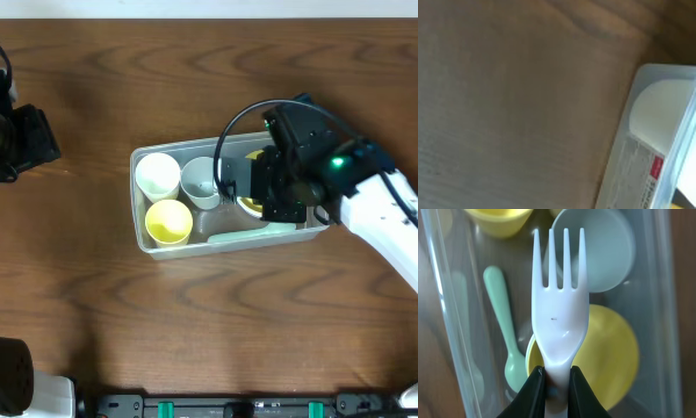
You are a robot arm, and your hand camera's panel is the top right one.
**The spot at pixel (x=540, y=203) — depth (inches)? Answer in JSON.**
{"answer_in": 13.4}

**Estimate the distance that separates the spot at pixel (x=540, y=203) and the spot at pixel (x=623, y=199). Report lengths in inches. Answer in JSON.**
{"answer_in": 2.6}

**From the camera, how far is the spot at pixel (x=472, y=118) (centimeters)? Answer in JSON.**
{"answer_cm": 31.4}

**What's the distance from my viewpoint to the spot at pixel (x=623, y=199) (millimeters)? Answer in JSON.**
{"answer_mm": 305}

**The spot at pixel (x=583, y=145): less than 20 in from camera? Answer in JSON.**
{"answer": true}

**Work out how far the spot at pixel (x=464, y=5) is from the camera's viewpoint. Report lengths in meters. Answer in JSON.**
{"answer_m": 0.298}

